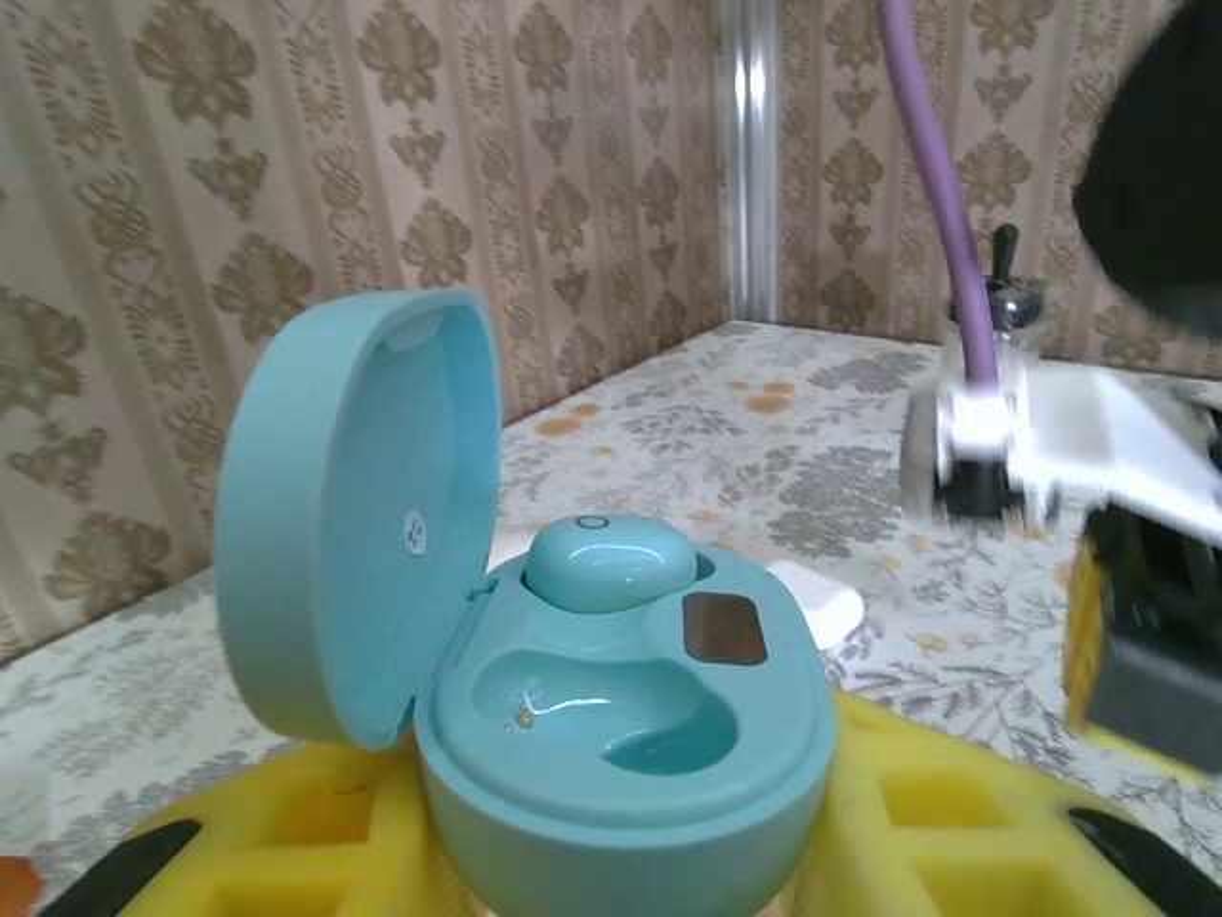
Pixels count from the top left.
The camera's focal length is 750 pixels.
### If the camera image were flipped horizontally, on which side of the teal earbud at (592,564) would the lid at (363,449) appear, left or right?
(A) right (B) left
(A) right

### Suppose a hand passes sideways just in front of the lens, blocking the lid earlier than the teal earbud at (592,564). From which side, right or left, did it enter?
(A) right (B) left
(B) left

